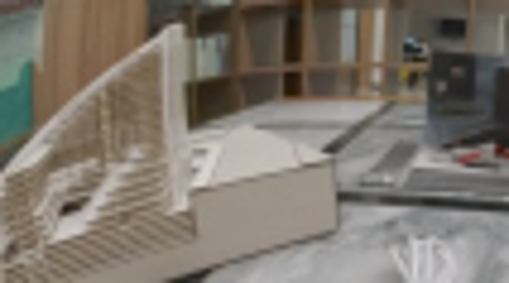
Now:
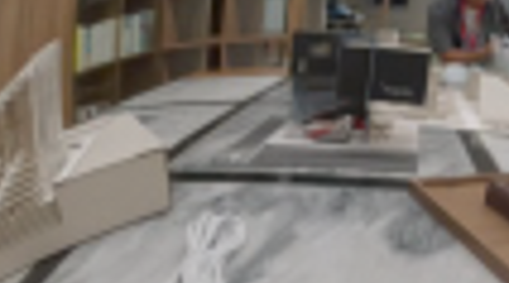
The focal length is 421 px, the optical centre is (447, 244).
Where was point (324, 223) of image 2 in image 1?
out of view
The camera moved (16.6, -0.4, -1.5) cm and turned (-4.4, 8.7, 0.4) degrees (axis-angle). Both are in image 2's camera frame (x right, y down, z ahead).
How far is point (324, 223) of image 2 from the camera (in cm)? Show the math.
In image 1: out of view, so can't triangulate
Depth ≈ 49.5 cm
